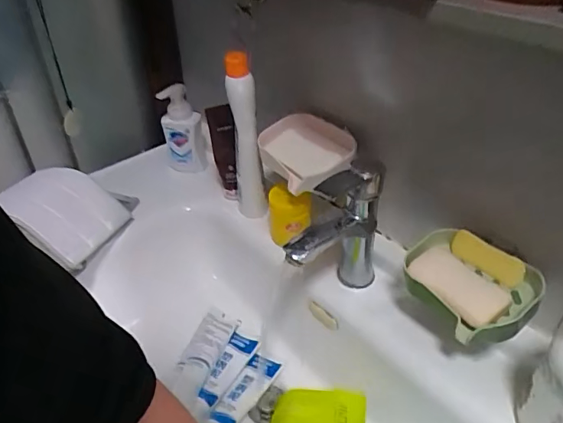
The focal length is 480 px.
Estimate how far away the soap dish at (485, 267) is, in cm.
51.1
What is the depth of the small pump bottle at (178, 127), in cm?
82.6
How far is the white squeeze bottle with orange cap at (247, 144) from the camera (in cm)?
68.3
